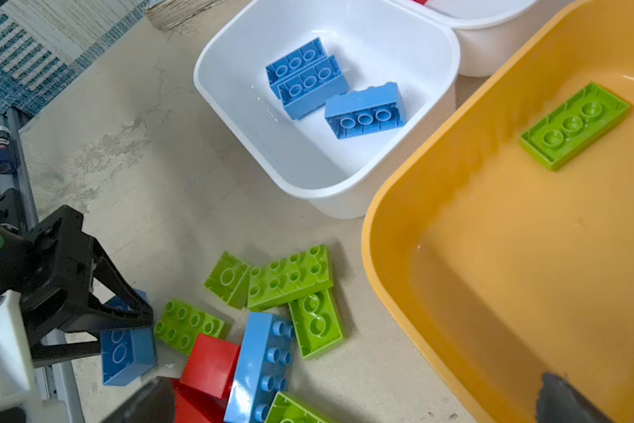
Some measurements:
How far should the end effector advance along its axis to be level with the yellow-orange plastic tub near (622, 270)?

approximately 11 cm

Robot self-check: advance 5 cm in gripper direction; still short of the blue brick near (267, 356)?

yes

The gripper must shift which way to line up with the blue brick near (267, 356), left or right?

left

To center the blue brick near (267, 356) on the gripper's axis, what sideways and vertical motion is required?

left by 6 cm and down by 11 cm

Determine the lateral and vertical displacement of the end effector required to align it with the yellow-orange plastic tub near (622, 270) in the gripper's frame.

right by 16 cm and down by 5 cm

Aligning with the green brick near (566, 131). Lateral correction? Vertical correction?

right by 15 cm and up by 1 cm

